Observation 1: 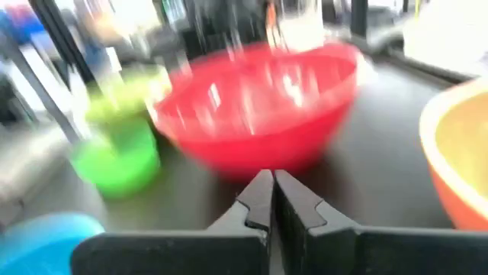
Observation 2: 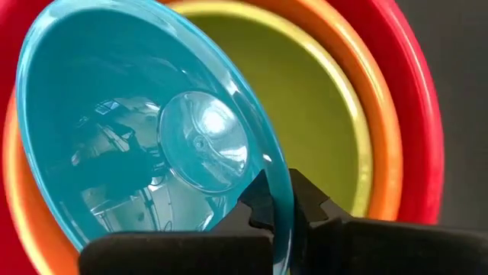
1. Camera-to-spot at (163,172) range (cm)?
16.0
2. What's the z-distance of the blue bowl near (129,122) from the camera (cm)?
15.3
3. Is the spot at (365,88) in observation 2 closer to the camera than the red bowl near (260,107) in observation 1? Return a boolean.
True
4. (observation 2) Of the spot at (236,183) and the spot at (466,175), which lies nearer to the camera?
spot at (236,183)
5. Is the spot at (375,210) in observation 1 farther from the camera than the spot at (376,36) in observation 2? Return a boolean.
True
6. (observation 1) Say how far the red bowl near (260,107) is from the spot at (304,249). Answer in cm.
34.4
